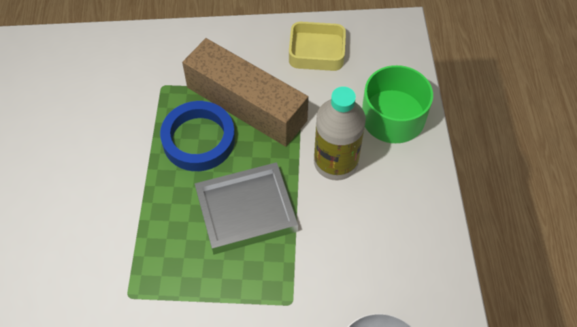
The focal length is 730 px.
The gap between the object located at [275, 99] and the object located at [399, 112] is 79 mm.
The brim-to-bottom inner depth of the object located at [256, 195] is 12 mm.
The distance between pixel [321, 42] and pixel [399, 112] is 173 mm.
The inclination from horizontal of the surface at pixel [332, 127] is 59 deg.
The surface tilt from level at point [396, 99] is 0 deg.
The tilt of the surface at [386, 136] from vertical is 1 deg.
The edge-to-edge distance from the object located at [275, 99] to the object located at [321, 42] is 69 mm.
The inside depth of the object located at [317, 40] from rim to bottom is 22 mm.
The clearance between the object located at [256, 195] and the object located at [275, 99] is 39 mm.
